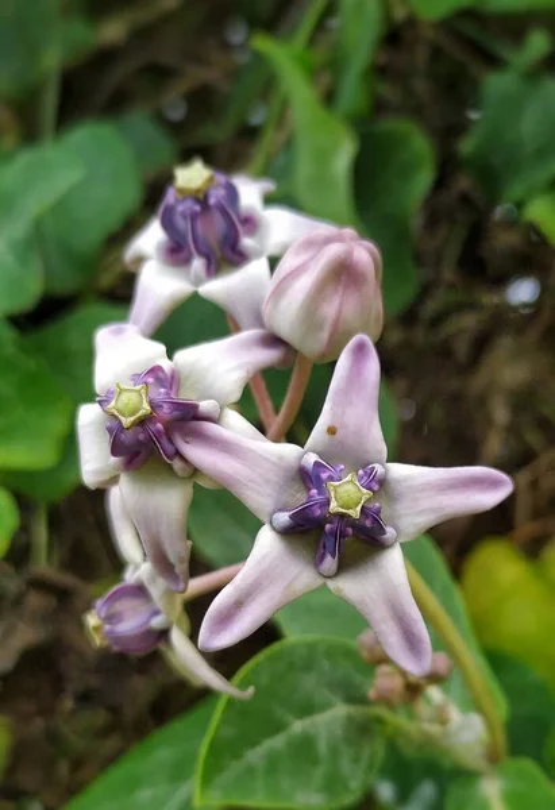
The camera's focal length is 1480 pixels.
Tell me the distance between the surface at (214, 215) and the flower bud at (326, 293). Use centimetres. Answer: 3.4 cm
Tell me the distance between the purple tipped petal at (351, 411) and the surface at (334, 290). Use centimetres. Answer: 1.8 cm
Tell me the distance between the flower stem at (462, 662) and the green leaf at (393, 200). Use centimetres. Answer: 11.6 cm
Tell me the distance between the surface at (99, 30) and the five-pointed petal arrangement at (334, 513). Use centimetres. Answer: 21.0 cm
Tell me the distance between the surface at (551, 587) and the flower cluster at (220, 447). Use centimetres. Answer: 12.6 cm
Which one is closer to the lens, the flower stem at (462, 662) or the purple tipped petal at (351, 411), in this image? Answer: the purple tipped petal
